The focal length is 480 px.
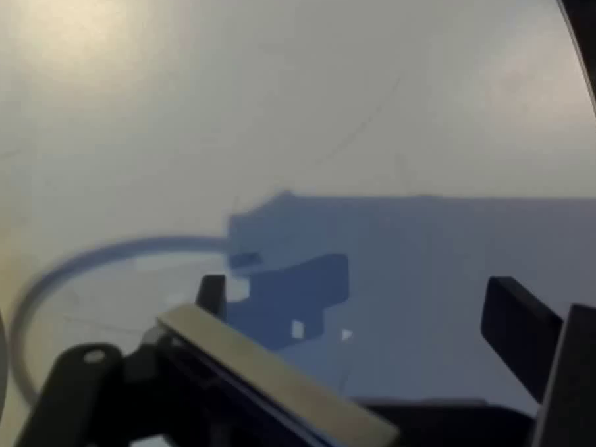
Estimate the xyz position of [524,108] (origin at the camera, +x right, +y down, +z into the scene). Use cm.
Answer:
(9.0, -4.6, 20.1)

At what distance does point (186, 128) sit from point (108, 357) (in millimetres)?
109

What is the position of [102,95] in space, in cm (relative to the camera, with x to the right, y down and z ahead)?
(-7.5, -4.9, 18.0)

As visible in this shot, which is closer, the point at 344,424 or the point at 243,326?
the point at 344,424

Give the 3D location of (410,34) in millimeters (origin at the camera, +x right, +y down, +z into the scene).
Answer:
(43, -72, 188)

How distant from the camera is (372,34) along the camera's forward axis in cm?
18.7

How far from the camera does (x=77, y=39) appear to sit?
17.5 cm

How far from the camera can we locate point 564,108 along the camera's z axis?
0.20 metres

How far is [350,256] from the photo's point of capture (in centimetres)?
20.8

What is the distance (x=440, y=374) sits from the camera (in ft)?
0.74

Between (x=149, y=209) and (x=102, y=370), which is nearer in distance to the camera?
(x=102, y=370)

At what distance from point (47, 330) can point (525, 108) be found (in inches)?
8.60

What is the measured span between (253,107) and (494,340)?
0.12 m

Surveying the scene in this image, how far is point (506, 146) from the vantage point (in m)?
0.20

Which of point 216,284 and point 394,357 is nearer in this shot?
point 216,284

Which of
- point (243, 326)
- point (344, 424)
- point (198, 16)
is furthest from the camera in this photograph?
point (243, 326)

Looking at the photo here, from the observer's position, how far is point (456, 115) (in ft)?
0.65

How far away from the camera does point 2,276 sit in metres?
0.19

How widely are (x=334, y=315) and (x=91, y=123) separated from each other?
128 mm

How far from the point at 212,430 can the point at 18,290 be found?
14.1 centimetres

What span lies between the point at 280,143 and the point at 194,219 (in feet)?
0.15

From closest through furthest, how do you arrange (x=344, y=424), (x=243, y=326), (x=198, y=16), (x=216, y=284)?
1. (x=344, y=424)
2. (x=216, y=284)
3. (x=198, y=16)
4. (x=243, y=326)

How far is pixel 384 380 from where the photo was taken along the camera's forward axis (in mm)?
224
